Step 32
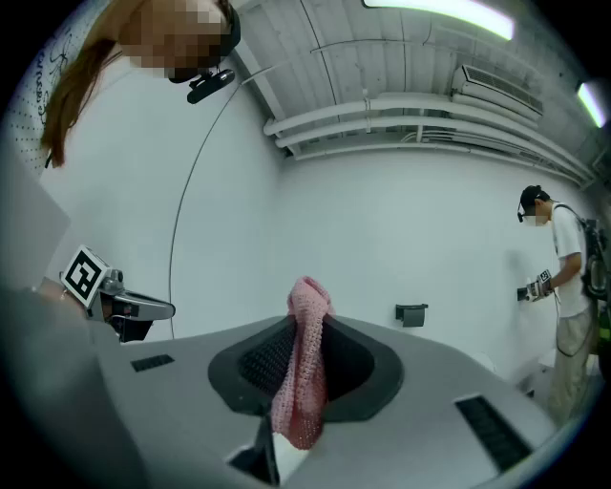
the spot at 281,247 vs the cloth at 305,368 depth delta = 117cm
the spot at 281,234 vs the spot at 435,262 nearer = the spot at 435,262
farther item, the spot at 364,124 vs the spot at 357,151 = the spot at 357,151
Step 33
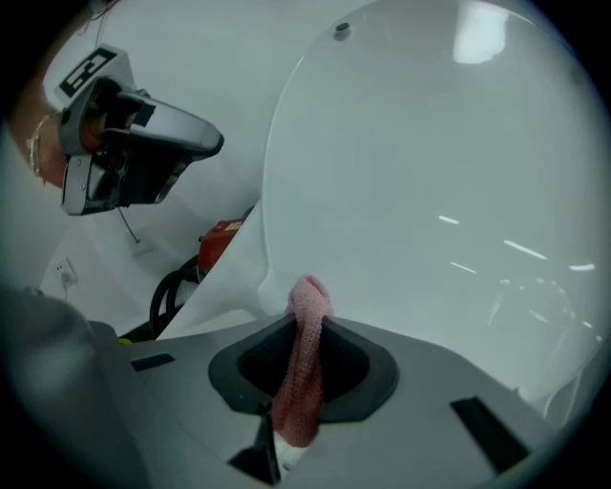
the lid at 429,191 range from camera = 7cm
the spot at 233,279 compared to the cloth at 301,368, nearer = the cloth at 301,368
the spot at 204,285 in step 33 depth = 13cm
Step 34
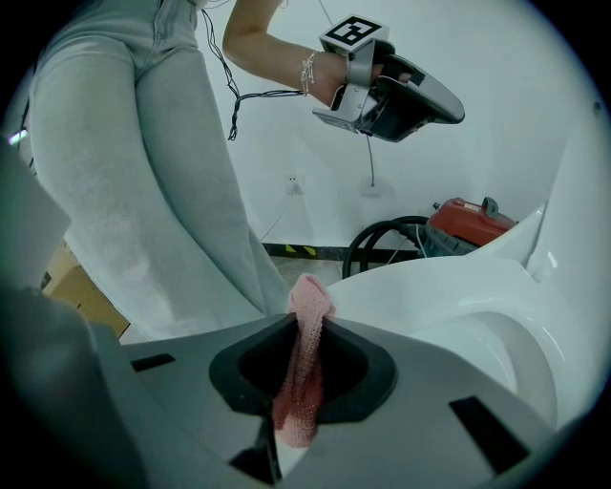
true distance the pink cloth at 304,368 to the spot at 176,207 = 28cm
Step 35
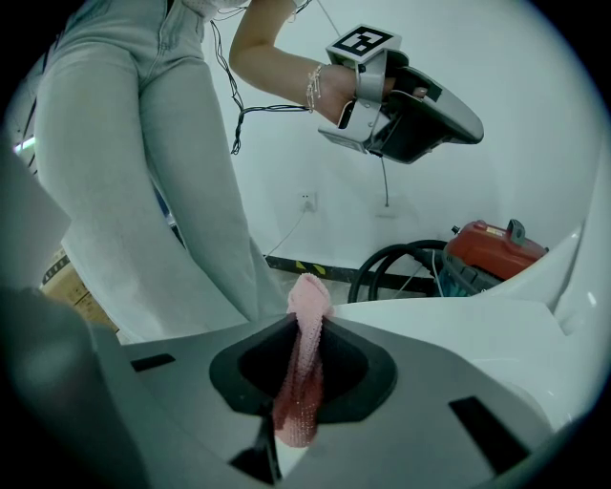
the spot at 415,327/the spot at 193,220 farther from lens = the spot at 193,220
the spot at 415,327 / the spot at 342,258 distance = 59cm
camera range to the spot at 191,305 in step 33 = 12cm
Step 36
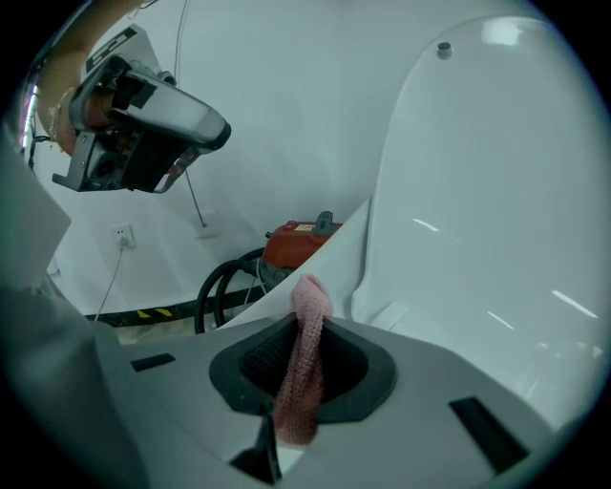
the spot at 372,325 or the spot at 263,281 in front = the spot at 372,325
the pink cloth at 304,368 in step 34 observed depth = 9cm
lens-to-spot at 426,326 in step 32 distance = 69cm
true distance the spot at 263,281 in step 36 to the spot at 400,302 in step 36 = 37cm
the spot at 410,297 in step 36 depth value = 10cm
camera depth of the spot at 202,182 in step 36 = 41cm
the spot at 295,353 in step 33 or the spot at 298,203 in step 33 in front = the spot at 295,353 in step 33
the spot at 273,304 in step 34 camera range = 44cm
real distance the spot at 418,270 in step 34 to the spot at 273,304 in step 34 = 41cm
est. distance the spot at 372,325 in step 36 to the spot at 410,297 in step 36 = 4cm
